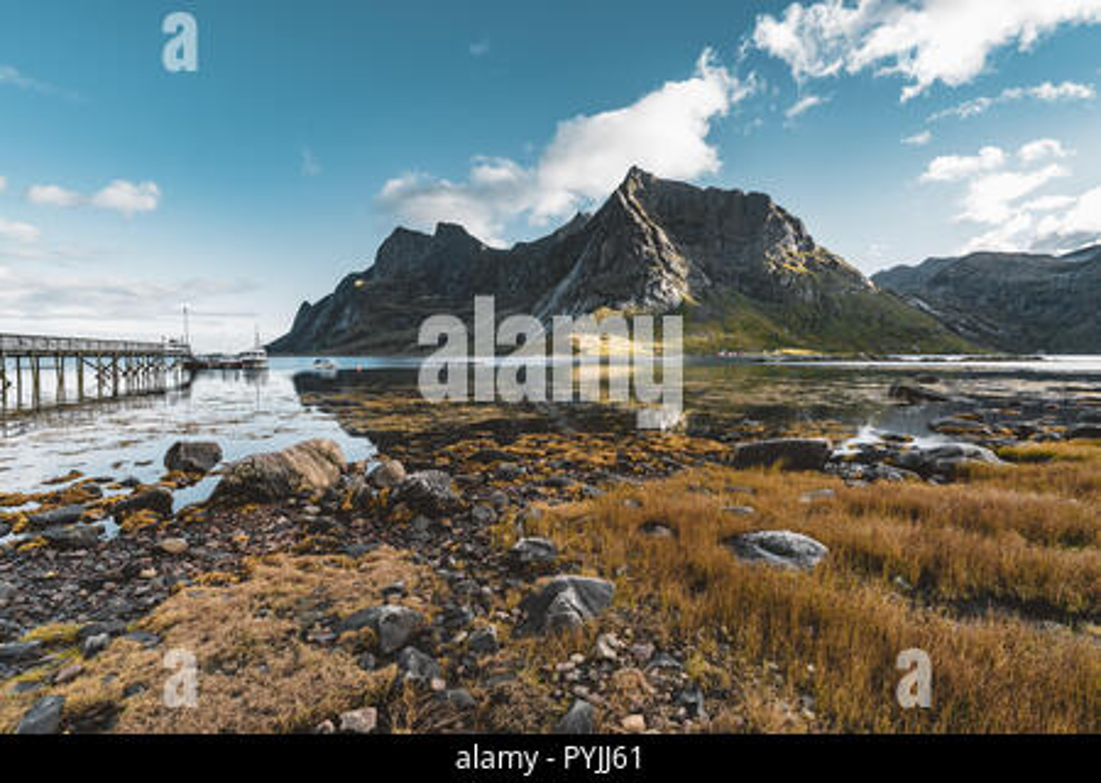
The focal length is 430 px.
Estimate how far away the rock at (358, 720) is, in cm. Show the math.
Edge pixels: (338, 720), (378, 720)
True size ≈ 39.8 cm
Apparent size = 378 - 338 = 40 px
Depth = focal length · true size / apparent size = 430 · 39.8 / 40 = 427.9 cm
